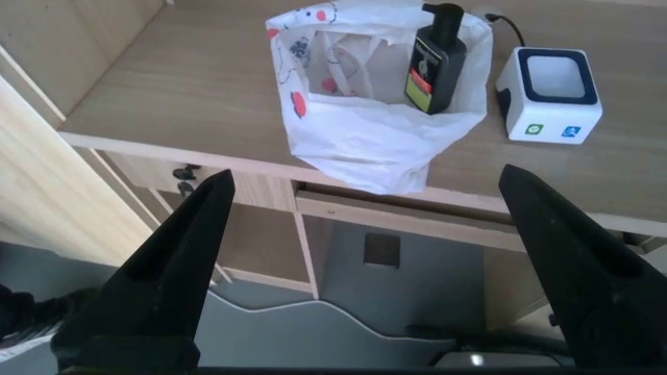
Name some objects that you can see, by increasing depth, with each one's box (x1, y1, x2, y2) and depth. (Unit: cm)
1. black pump bottle: [405, 3, 467, 115]; 40.3 cm
2. white plastic bag: [267, 0, 493, 194]; 51.2 cm

